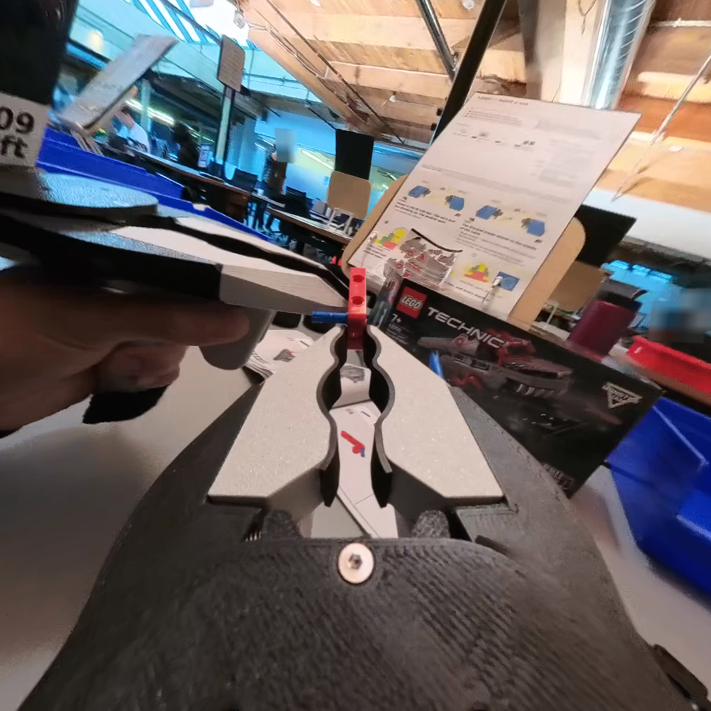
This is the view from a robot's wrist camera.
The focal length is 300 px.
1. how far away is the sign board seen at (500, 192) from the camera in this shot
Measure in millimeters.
The sign board seen at (500, 192) appears at a camera distance of 488 mm.
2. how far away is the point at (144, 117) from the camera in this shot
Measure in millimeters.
The point at (144, 117) appears at a camera distance of 4686 mm.
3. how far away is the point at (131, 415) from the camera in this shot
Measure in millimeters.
The point at (131, 415) appears at a camera distance of 171 mm.
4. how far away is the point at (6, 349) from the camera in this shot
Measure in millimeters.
The point at (6, 349) appears at a camera distance of 119 mm.
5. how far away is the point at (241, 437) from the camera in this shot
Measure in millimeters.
The point at (241, 437) appears at a camera distance of 77 mm.
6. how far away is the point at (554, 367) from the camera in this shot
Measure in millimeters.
The point at (554, 367) appears at a camera distance of 293 mm.
